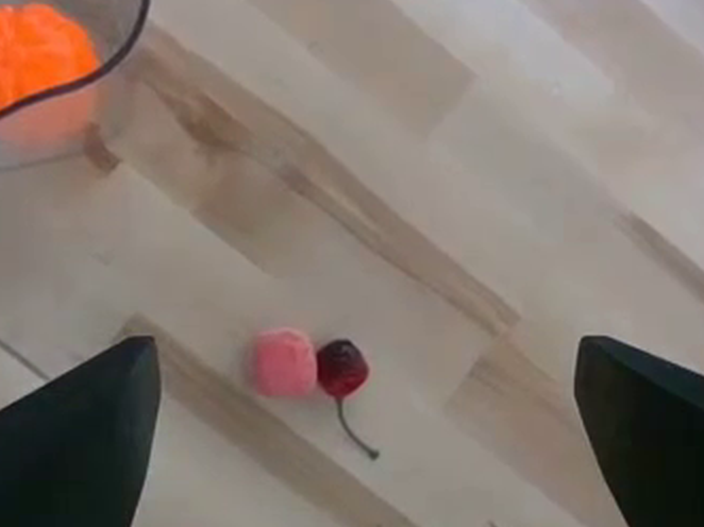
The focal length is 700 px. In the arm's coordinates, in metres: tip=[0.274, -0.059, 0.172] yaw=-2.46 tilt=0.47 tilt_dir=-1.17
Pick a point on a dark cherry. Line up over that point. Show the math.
Dark cherry: pixel (341, 372)
Spot straight below the gripper: (292, 338)
Offset right in the picture ≈ 0.020 m
Offset up in the picture ≈ -0.014 m
Picture right, in the arm's axes = (cos(yaw), sin(yaw)) = (cos(-2.46), sin(-2.46)) = (-0.777, -0.630)
Picture up, in the arm's axes = (-sin(yaw), cos(yaw)) = (0.630, -0.777)
Move = offset right × picture right + offset up × picture up = 0.020 × (-0.777, -0.630) + (-0.014) × (0.630, -0.777) = (-0.024, -0.002) m
Target = tip + move = (0.274, -0.059) + (-0.024, -0.002) = (0.250, -0.061) m
Distance to move = √((-0.024)² + (-0.002)²) = 0.024 m
Lined up already (within 0.02 m)? 0.024 ≥ 0.02, so no
